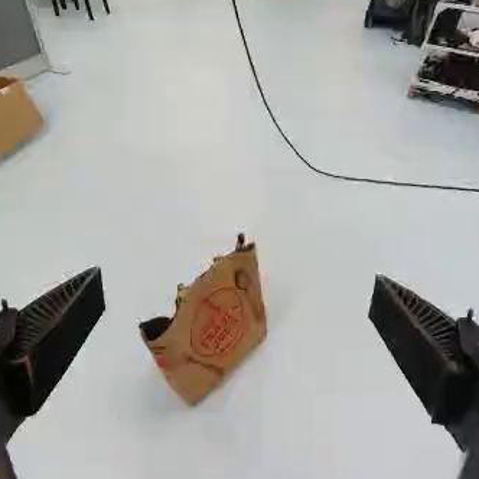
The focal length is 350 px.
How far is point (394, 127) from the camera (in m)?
2.13
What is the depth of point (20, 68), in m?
2.54
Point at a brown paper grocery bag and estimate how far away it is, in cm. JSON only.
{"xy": [215, 329], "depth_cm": 90.1}
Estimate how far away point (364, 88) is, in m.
2.60
